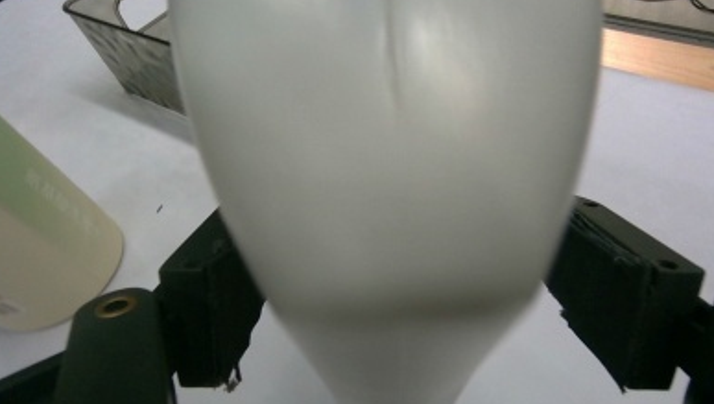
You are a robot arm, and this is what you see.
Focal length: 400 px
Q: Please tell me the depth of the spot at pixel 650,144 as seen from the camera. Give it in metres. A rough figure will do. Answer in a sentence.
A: The spot at pixel 650,144 lies at roughly 0.27 metres from the camera.
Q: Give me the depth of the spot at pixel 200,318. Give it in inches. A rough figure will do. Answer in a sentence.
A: The spot at pixel 200,318 sits 3 inches from the camera.
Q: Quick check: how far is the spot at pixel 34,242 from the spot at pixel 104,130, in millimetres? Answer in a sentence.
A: Between the spot at pixel 34,242 and the spot at pixel 104,130, the distance is 158 millimetres.
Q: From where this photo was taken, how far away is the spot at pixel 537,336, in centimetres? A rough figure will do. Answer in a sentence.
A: Relative to the camera, the spot at pixel 537,336 sits at a depth of 21 centimetres.
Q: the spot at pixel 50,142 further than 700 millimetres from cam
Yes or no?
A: No.
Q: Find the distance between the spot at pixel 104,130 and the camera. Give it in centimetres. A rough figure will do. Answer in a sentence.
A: From where the picture was taken, the spot at pixel 104,130 is about 32 centimetres away.
